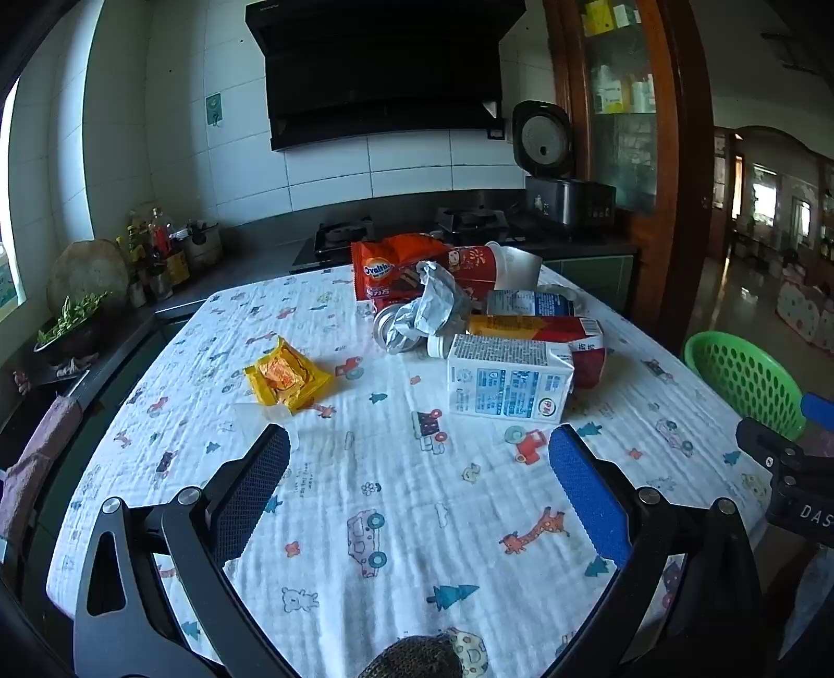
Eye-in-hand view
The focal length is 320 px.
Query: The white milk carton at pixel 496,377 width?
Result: 7.1 cm.
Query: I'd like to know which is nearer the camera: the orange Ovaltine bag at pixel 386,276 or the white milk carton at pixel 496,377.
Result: The white milk carton.
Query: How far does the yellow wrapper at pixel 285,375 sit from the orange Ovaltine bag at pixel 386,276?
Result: 15.7 cm.
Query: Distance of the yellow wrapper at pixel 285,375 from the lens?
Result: 33.6 cm.
